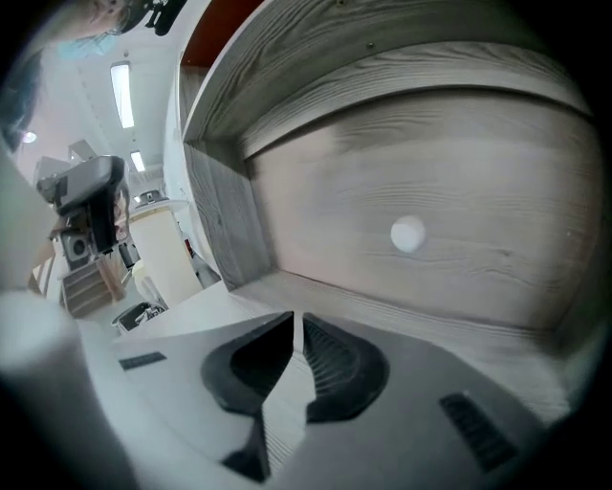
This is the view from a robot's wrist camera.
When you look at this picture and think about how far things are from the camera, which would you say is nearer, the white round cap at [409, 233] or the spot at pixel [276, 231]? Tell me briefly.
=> The white round cap at [409, 233].
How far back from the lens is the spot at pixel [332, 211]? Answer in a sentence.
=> The spot at pixel [332, 211] sits about 0.21 m away.
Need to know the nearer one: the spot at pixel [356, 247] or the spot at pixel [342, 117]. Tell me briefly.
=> The spot at pixel [342, 117], by the look of it.
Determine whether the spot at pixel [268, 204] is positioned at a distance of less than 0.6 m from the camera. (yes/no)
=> Yes.
